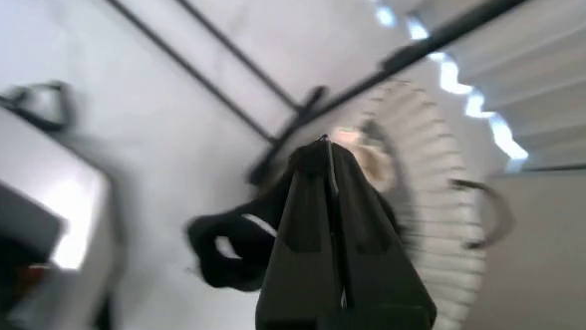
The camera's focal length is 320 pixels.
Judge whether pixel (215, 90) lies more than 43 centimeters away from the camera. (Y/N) Y
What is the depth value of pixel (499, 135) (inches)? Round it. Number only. 54
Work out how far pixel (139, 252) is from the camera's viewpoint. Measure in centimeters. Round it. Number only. 77
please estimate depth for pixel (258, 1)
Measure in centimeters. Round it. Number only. 102
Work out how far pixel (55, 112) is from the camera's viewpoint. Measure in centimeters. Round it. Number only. 71
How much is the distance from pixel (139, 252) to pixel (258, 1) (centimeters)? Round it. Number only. 82
